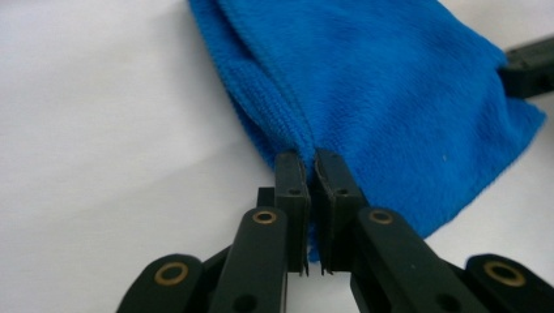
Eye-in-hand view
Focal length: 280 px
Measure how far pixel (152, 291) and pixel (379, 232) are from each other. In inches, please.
1.9
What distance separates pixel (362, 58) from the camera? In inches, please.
5.2
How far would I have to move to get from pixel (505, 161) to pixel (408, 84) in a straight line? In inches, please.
2.2
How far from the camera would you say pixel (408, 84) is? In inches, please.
5.2
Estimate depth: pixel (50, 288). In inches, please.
3.6
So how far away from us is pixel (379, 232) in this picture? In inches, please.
2.5
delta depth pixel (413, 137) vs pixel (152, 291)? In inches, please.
2.7
